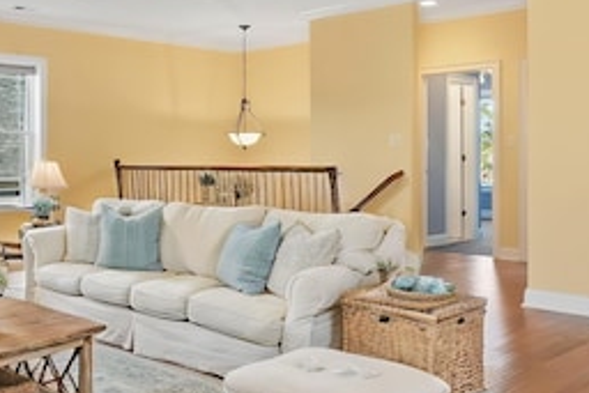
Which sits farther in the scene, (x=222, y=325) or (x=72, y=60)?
(x=72, y=60)

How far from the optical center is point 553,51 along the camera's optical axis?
18.4 ft

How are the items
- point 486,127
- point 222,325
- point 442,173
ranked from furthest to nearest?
point 486,127 > point 442,173 > point 222,325

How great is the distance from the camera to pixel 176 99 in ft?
32.0

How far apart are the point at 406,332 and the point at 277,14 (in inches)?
226

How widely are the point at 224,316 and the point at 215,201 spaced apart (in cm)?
397

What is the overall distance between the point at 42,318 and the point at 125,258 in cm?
132

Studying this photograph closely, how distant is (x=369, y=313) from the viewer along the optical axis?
3626 mm

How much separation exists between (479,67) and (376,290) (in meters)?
5.43

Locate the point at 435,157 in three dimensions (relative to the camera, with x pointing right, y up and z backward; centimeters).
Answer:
(175, 52, -981)

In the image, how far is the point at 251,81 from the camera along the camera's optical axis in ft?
35.1

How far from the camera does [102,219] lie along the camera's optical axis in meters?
4.80

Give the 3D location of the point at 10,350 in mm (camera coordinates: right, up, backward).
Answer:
(-1154, -628, -2804)

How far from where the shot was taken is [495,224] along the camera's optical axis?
8.74 meters

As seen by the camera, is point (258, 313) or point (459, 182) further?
point (459, 182)

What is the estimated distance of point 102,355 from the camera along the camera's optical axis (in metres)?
4.12

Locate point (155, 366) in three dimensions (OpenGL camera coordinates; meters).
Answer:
(-0.78, -0.94, -3.95)

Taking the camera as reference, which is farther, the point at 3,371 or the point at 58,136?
the point at 58,136

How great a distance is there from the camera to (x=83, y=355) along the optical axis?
122 inches

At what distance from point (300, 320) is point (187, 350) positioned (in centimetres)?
74

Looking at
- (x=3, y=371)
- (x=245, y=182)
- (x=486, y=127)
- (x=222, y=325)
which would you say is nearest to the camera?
(x=3, y=371)

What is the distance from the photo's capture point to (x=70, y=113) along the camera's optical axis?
8380 mm

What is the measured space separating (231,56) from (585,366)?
7.39 metres
